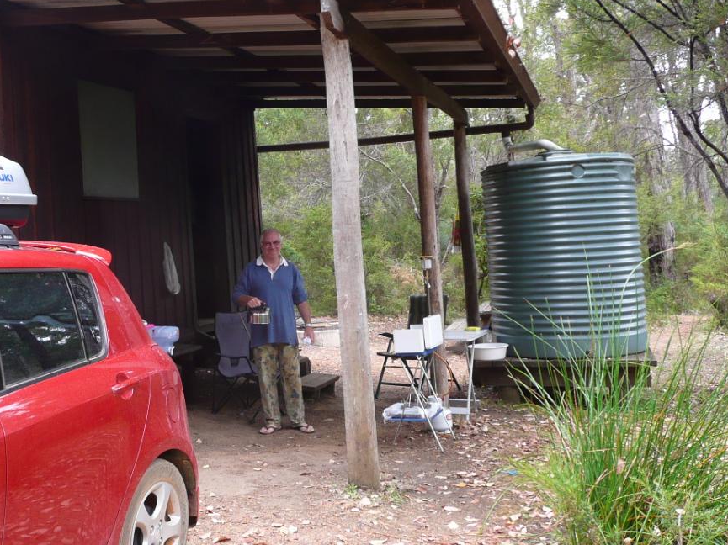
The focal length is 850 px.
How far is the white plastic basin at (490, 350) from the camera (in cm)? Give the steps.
Endpoints: (473, 352), (506, 352)
Physical size ≈ 29.1 cm
Size in the image = 506 − 473 = 33 px
Distance = focal length × physical size / size in the image = 850 × 29.1 / 33 = 749.5 cm
